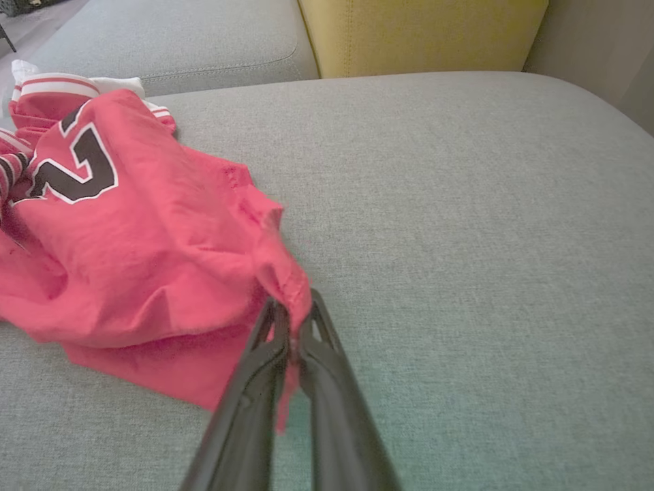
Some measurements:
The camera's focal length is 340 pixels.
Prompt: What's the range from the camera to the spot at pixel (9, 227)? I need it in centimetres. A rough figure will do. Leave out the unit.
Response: 18

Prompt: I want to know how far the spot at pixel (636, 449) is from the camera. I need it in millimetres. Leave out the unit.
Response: 158

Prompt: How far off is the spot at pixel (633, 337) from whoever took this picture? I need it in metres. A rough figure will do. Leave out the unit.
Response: 0.19

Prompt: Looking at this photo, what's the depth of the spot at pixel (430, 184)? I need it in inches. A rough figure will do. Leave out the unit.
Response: 10

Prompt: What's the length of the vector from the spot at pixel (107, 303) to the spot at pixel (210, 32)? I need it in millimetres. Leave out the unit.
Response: 593

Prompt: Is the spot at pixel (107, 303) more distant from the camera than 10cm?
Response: yes

